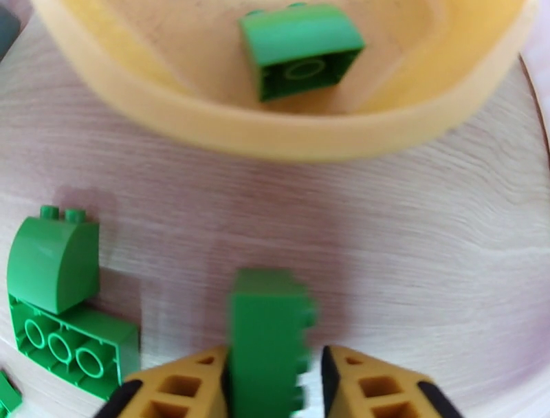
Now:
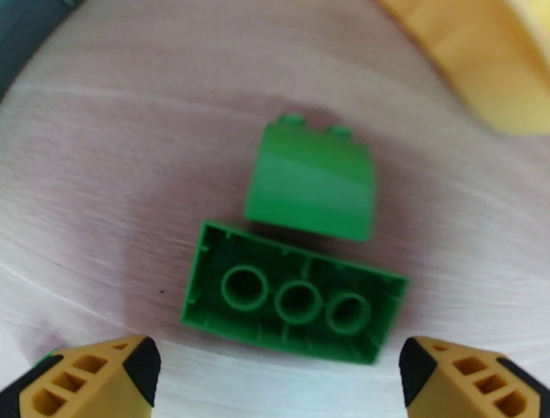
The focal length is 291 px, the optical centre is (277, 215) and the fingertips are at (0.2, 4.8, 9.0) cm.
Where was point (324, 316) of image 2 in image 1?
[76, 361]
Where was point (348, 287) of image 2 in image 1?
[88, 341]
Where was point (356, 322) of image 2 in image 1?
[99, 369]
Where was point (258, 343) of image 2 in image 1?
[53, 373]
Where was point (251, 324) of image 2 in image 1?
[51, 358]
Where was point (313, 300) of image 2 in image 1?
[67, 348]
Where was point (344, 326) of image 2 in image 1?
[92, 371]
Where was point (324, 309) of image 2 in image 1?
[74, 355]
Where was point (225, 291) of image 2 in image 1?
[27, 334]
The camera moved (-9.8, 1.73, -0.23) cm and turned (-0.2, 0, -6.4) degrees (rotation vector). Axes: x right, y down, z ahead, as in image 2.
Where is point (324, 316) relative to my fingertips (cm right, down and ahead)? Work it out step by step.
Same point in image 1: (76, 361)
Lens distortion: too large to triangulate
Depth by eye ≈ 8.9 cm
Right of the camera ≈ 1.5 cm
Down from the camera ≈ 3.3 cm
Offset = (right, down, depth) − fingertips = (1.5, 3.3, 8.9) − (0.2, 4.8, 9.0) = (1.3, -1.5, -0.1) cm
Would the fingertips close on that exact spot? maybe
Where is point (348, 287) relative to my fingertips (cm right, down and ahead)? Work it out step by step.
Same point in image 1: (88, 341)
Lens distortion: too large to triangulate
Depth by eye ≈ 8.7 cm
Right of the camera = (x − centre x) × depth / focal length = (348 − 277) × 8.7 / 291 = 2.1 cm
Down from the camera = (y − centre y) × depth / focal length = (287 − 215) × 8.7 / 291 = 2.2 cm
Offset = (right, down, depth) − fingertips = (2.1, 2.2, 8.7) − (0.2, 4.8, 9.0) = (1.9, -2.6, -0.3) cm
Would the fingertips close on that exact spot? no
